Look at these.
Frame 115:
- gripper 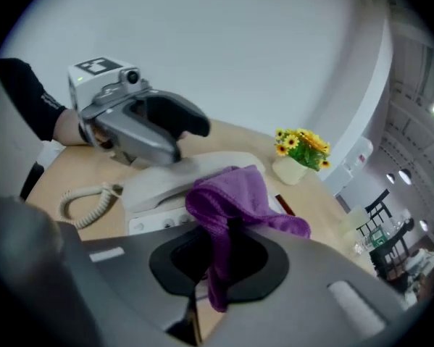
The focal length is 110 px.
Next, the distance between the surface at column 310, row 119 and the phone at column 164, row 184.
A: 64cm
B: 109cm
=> B: 109cm
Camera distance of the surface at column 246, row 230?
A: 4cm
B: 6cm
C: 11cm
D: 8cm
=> D: 8cm
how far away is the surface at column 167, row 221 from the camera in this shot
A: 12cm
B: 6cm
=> A: 12cm
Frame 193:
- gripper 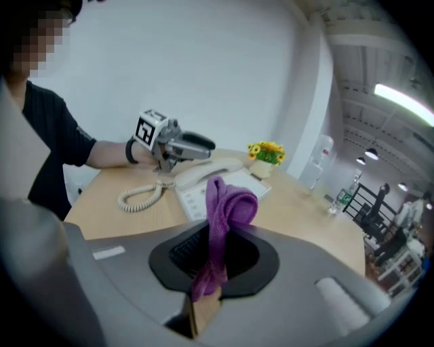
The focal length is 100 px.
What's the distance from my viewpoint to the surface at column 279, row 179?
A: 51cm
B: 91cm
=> A: 51cm
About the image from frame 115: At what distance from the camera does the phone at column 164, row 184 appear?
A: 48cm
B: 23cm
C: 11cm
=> C: 11cm
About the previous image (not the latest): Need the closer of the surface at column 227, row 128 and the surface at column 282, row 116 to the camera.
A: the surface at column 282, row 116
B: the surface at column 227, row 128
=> B: the surface at column 227, row 128
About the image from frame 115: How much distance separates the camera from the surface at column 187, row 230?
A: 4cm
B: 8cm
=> B: 8cm
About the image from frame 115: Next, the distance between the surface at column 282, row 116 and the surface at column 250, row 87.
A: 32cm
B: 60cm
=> A: 32cm
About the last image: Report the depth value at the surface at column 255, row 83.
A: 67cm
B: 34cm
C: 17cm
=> A: 67cm
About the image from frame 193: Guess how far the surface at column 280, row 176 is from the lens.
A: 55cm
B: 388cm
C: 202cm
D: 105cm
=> A: 55cm
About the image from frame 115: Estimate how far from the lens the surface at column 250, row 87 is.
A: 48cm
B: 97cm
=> A: 48cm
